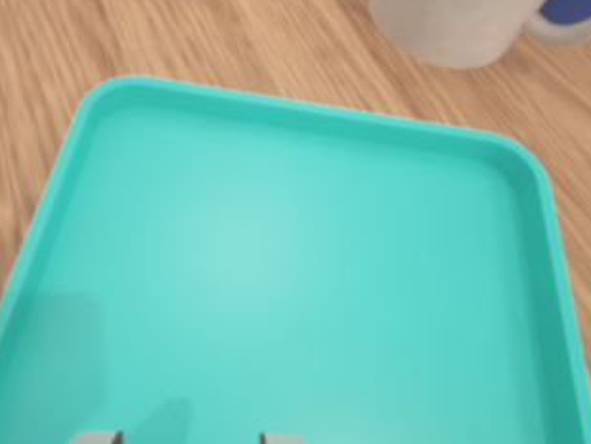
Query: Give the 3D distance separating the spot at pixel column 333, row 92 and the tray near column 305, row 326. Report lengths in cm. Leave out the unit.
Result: 13.3
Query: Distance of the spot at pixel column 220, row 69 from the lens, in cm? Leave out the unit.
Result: 24.5
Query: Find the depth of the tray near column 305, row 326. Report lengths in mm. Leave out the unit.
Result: 188
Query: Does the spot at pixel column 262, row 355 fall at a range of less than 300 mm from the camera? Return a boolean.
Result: true
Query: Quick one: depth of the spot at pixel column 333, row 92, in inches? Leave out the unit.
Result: 9.9
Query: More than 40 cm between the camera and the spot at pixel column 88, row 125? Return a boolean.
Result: false
